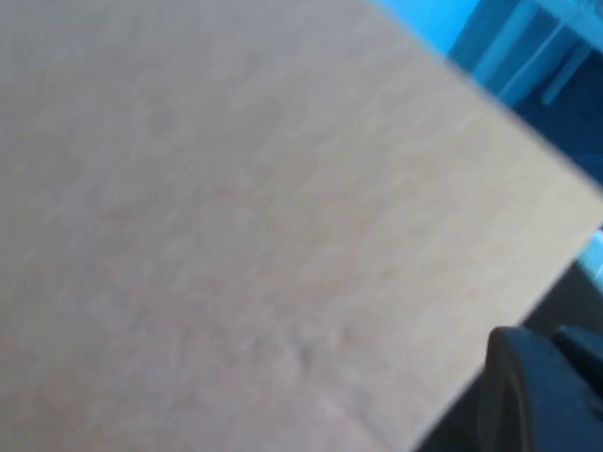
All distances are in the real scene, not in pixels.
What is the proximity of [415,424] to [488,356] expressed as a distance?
1.73 inches

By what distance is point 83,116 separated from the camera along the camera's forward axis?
16.1 centimetres

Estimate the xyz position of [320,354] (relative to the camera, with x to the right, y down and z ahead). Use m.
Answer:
(0.004, 0.029, 0.154)

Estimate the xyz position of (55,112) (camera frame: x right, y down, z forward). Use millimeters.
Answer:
(-57, -26, 159)

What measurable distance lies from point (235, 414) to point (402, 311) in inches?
1.97

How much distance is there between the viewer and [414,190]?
19.0cm

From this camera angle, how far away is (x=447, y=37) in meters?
1.108

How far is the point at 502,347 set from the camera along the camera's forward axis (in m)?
0.110

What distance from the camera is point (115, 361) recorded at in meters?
0.138

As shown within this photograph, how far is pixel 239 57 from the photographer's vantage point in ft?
0.622

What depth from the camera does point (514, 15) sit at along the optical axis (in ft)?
3.661

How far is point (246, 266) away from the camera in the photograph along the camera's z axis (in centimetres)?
15.8

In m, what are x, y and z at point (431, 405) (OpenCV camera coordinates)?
(0.029, 0.041, 0.158)

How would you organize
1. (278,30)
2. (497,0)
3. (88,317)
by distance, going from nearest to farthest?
(88,317), (278,30), (497,0)

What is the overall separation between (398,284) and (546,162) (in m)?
0.079

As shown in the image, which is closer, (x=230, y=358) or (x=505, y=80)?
(x=230, y=358)

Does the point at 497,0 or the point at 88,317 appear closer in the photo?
the point at 88,317

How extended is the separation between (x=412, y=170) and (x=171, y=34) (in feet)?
0.246

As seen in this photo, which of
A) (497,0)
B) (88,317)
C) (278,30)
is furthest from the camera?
(497,0)

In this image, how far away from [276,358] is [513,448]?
6.1cm

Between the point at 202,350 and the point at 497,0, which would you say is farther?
the point at 497,0

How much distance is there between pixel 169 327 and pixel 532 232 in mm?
111

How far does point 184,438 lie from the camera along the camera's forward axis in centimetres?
13.5
